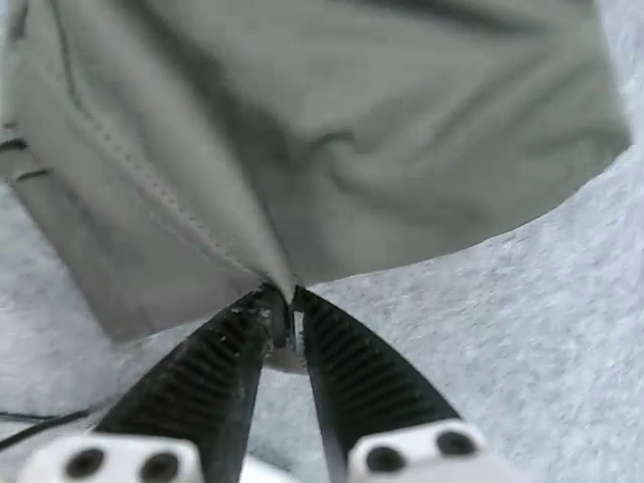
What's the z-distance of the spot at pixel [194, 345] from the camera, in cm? 10.2 cm
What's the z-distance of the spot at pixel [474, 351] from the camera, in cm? 24.6 cm
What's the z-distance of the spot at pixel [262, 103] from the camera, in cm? 15.3 cm
